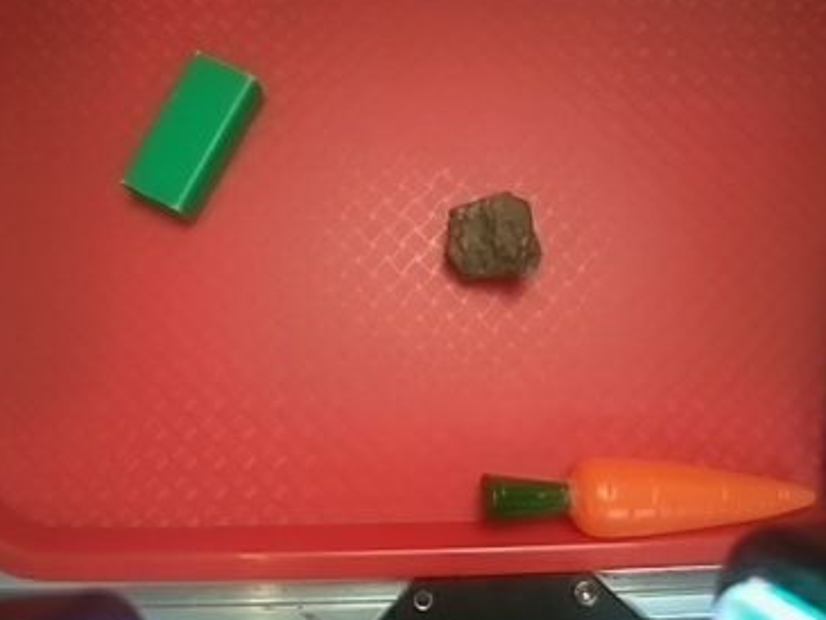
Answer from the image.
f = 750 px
**Question:** Quick one: is the rock under 1.7cm wide?
**Answer:** No

